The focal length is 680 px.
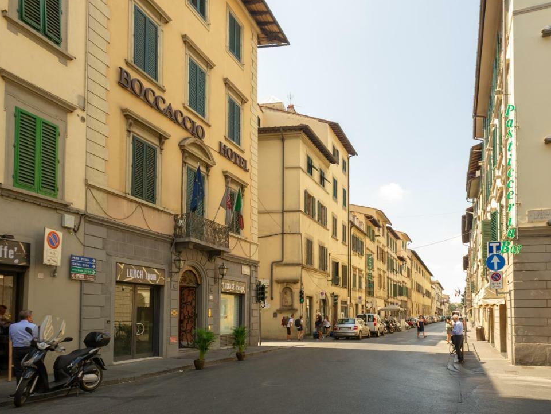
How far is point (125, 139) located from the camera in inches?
767

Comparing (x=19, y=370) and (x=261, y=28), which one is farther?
(x=261, y=28)

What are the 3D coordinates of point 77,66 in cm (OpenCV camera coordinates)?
(-498, -352, 1713)

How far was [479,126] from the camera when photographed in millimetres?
39896

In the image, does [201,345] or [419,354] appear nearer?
[201,345]

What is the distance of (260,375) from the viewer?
16.8 metres

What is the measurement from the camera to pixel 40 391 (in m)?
12.1

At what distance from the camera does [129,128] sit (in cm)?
1965

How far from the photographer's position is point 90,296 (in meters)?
17.3

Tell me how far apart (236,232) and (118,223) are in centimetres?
1016

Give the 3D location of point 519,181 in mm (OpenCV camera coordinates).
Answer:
(7405, -784, 20838)

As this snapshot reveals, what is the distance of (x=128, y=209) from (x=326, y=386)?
8114 mm

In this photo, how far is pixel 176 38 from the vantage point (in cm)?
2318

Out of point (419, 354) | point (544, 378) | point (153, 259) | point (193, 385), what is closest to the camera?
point (193, 385)

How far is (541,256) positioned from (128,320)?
40.5ft

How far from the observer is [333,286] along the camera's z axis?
53.6 metres

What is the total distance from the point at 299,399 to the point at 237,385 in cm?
263

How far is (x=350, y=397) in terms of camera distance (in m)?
12.8

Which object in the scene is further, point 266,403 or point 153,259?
point 153,259

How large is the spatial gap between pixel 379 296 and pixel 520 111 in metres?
59.4

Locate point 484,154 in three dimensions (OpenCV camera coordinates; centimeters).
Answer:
(1128, -285, 3703)

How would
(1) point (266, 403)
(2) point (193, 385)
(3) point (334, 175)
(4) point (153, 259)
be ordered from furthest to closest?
(3) point (334, 175)
(4) point (153, 259)
(2) point (193, 385)
(1) point (266, 403)

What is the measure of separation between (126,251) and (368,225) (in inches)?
2227
